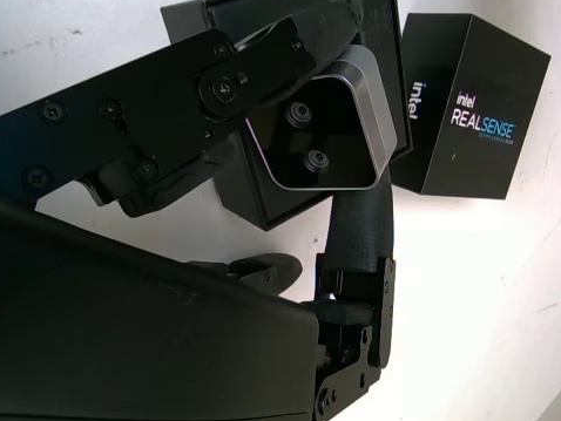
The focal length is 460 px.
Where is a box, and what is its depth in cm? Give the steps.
Location: (473, 75)
Edge pixels: (463, 196), (479, 18)
Size in the image = √((479 - 463)² + (196 - 18)²) = 179 px
Physical size ≈ 9.7 cm
Depth = focal length × physical size / size in the image = 460 × 9.7 / 179 = 24.9 cm
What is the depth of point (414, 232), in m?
0.309
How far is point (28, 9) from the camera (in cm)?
15.1
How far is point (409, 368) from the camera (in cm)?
35.5
